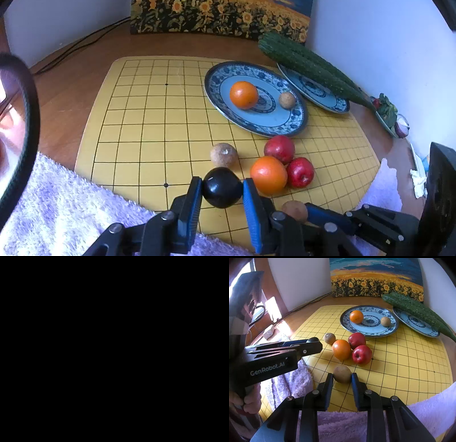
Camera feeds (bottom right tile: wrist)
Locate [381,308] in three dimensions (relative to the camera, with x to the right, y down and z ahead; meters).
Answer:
(0.116, -0.137, 0.221)

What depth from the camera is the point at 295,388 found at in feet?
0.402

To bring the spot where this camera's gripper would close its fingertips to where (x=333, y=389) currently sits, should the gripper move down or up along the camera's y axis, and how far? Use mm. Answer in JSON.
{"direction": "down", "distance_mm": 19}

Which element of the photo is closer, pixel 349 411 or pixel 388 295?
pixel 349 411

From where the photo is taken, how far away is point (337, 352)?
5.38 inches

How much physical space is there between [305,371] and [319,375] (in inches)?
1.06

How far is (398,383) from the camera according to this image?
0.358ft

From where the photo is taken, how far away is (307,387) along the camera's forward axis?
120 mm

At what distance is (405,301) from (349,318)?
0.186 metres

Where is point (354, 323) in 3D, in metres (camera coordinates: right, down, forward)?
(0.028, -0.073, 0.205)

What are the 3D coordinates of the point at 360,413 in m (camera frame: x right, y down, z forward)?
(0.022, 0.075, 0.087)

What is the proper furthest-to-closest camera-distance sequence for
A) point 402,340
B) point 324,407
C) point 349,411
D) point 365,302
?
point 365,302 → point 402,340 → point 349,411 → point 324,407

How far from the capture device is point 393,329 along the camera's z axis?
166 mm

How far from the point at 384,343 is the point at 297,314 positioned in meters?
0.393

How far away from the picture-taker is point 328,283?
0.395 metres

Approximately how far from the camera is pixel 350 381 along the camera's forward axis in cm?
12.7

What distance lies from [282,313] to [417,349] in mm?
628

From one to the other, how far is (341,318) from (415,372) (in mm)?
206

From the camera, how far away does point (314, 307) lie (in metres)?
0.360

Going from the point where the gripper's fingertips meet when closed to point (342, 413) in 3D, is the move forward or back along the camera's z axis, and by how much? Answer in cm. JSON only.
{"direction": "back", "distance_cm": 3.6}

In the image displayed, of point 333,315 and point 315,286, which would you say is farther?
point 315,286

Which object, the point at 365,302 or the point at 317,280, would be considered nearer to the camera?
the point at 365,302

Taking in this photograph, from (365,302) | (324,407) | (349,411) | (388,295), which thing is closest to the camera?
(324,407)

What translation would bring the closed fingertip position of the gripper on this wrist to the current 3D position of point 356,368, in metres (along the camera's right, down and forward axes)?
(0.021, -0.011, 0.010)

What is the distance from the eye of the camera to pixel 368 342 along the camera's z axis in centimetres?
16.8

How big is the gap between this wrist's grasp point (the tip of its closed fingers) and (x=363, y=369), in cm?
3.4

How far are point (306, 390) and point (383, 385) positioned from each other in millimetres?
117
